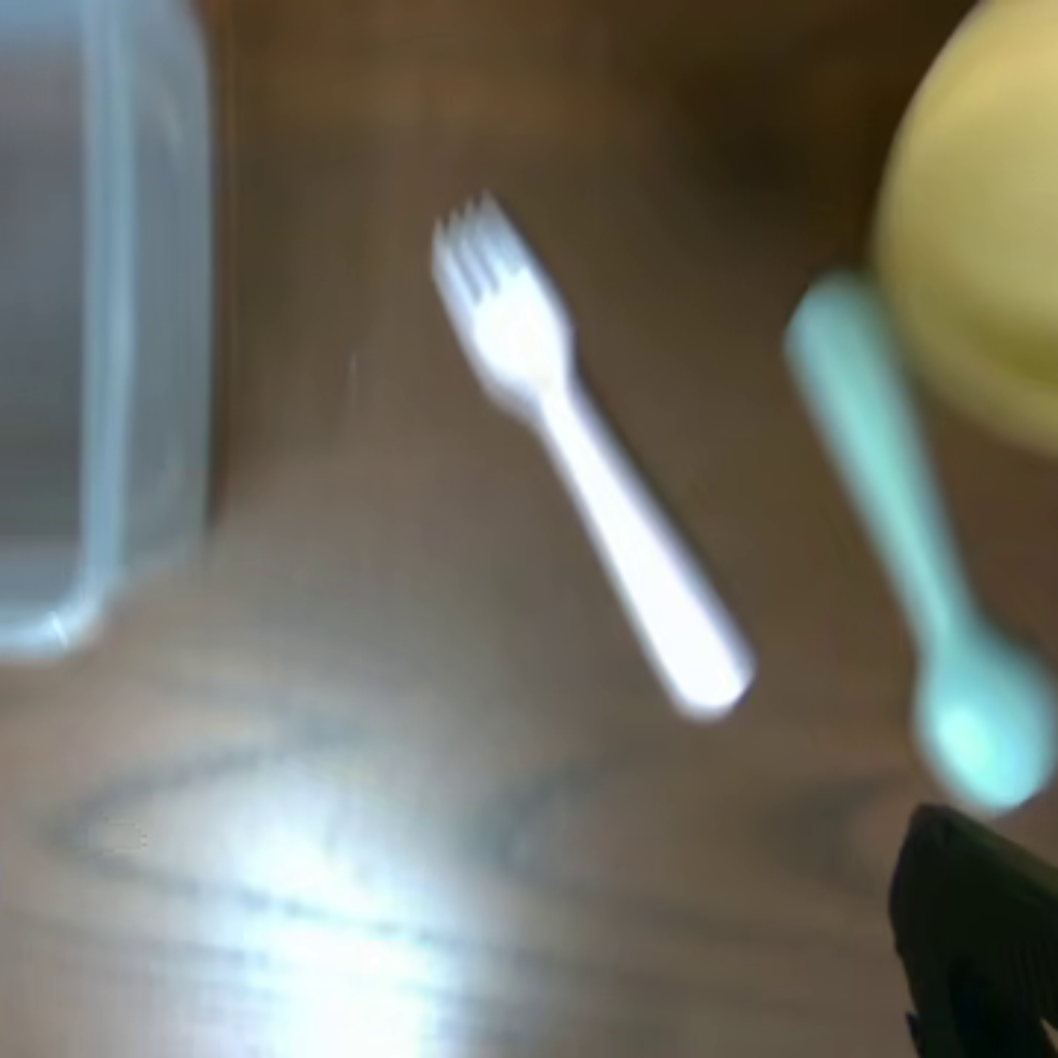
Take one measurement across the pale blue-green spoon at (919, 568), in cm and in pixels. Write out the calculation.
Actual size ≈ 15.4 cm
Endpoints: (799, 309), (1026, 797)
Size in pixels = sqrt((1026 - 799)^2 + (797 - 309)^2) = 538 px
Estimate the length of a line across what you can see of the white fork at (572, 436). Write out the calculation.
Actual size ≈ 16.8 cm
Endpoints: (453, 215), (722, 714)
Size in pixels = sqrt((722 - 453)^2 + (714 - 215)^2) = 567 px
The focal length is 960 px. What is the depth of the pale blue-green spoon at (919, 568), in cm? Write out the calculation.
Depth = focal length * actual size / size in pixels = 960 * 15.4 / 538 = 27.5 cm
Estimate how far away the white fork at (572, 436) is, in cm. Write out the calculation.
Depth = focal length * actual size / size in pixels = 960 * 16.8 / 567 = 28.4 cm
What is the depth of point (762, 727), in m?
0.285
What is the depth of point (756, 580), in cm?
28.2
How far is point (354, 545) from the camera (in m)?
0.295
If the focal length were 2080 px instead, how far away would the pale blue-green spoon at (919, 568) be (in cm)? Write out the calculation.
Depth = focal length * actual size / size in pixels = 2080 * 15.4 / 538 = 59.5 cm
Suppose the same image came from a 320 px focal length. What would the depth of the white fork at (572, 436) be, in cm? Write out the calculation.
Depth = focal length * actual size / size in pixels = 320 * 16.8 / 567 = 9.5 cm
